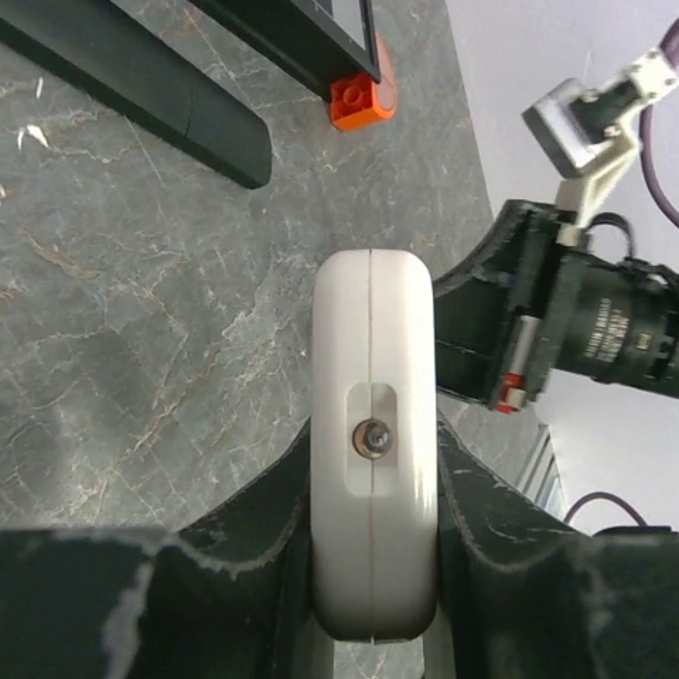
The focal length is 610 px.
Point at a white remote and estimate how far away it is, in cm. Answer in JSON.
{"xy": [374, 324], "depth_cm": 7.9}
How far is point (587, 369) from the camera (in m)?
0.301
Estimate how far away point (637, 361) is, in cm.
29.2
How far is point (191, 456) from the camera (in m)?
0.242
